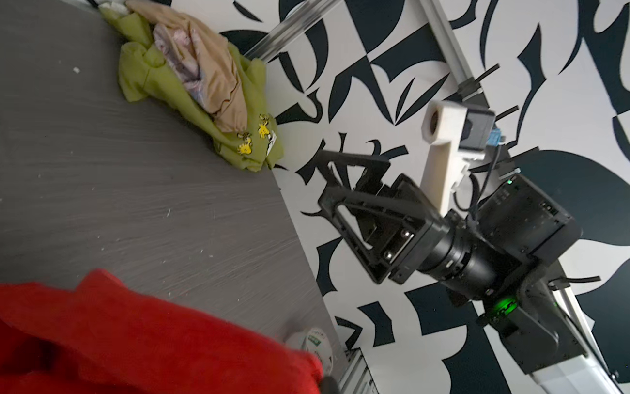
Depth-wise, of the point at (543,261) and the point at (430,81), the nearer is the point at (543,261).
The camera sees the point at (130,13) at a depth of 55 cm.
Along the camera's viewing axis, the point at (483,273) is 31 cm out.
In camera coordinates, the point at (330,281) has a depth of 82 cm.
The z-distance from the camera to the point at (66,21) is 46 cm.
Measured in 3D, the distance from the point at (66,21) to the point at (21,11) is 6 cm.
The distance from the camera to the point at (21,11) comes out to 41 cm.
